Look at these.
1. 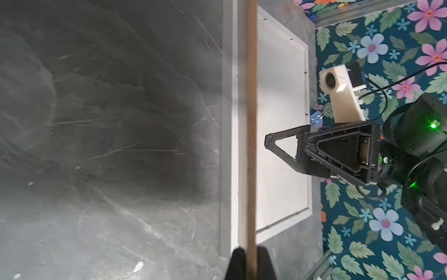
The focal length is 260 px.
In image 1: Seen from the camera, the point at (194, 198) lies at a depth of 41 cm.
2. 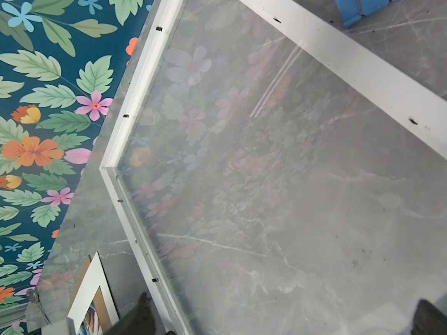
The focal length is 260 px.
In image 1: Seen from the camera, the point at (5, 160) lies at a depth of 25 cm.
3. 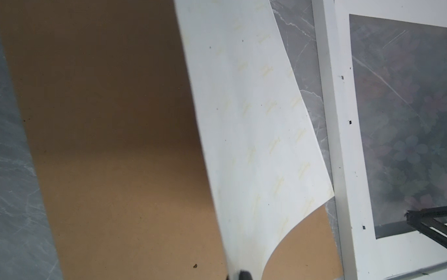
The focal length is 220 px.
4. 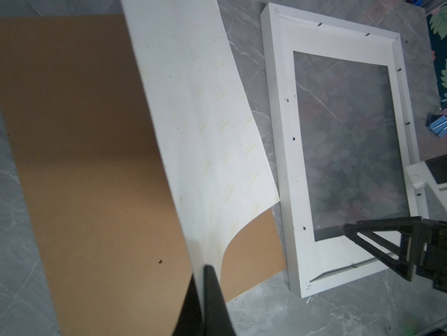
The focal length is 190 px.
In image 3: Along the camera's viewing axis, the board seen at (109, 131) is 25 cm out.
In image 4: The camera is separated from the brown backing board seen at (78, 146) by 21 cm.
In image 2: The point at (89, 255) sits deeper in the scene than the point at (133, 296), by 13 cm.
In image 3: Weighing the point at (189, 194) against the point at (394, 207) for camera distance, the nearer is the point at (189, 194).
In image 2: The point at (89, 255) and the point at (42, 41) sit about 35 cm from each other.
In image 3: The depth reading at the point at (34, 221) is 22 cm.
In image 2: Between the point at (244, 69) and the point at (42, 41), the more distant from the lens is the point at (42, 41).
